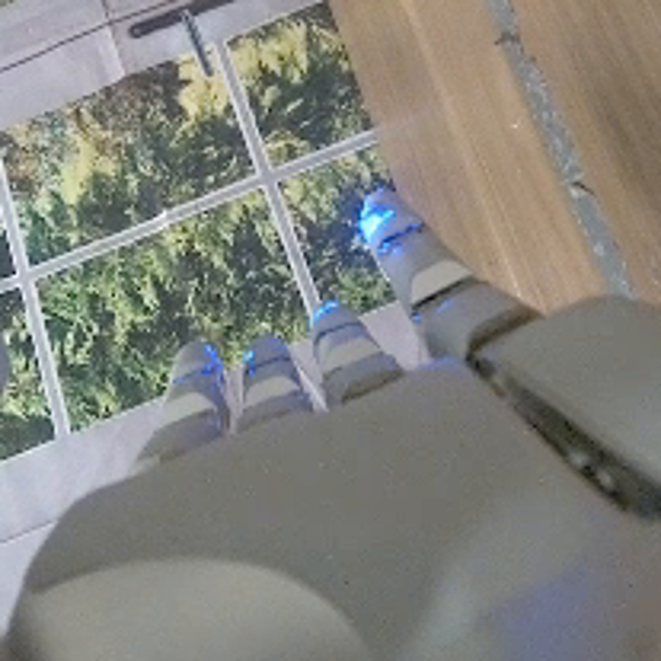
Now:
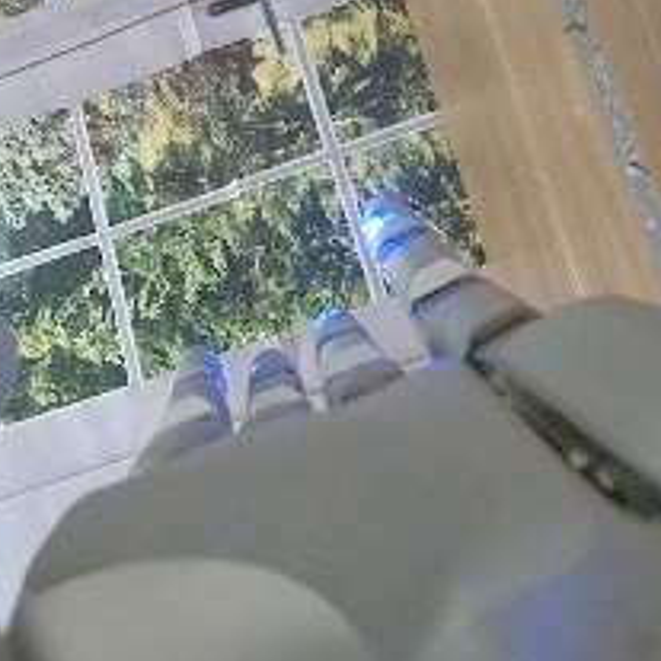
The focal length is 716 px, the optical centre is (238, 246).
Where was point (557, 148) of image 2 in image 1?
[495, 167]
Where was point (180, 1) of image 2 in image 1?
[99, 24]
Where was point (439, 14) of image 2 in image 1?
[368, 29]
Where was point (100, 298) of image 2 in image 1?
[22, 345]
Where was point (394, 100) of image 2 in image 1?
[327, 120]
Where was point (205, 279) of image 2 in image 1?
[136, 318]
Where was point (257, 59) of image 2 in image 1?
[183, 81]
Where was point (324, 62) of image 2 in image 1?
[253, 82]
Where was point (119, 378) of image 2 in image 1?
[46, 432]
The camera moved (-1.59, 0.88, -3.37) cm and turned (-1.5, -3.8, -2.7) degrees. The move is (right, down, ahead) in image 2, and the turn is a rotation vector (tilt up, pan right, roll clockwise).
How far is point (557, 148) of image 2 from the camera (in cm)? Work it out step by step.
Match in image 1: (495, 167)
Lens distortion: small, but non-square pixels can throw off triangulation
Depth ≈ 35.1 cm
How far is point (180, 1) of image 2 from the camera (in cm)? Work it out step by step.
Match in image 1: (99, 24)
Lens distortion: small, but non-square pixels can throw off triangulation
Depth ≈ 62.1 cm
